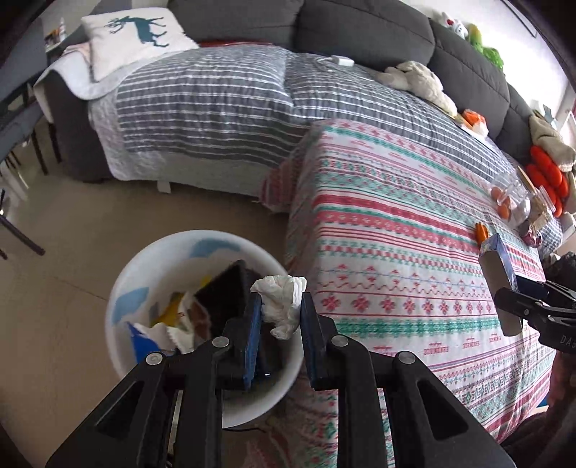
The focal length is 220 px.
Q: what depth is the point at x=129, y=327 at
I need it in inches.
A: Approximately 6.0in.
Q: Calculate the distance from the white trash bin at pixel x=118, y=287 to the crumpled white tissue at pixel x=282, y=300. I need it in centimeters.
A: Estimated: 16.0cm.
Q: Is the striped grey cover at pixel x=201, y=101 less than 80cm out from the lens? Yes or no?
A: Yes
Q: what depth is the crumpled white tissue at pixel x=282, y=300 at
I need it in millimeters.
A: I'd say 115mm.
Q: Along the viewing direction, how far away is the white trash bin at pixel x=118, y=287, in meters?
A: Maybe 0.161m.
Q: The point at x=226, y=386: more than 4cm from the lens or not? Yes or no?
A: Yes
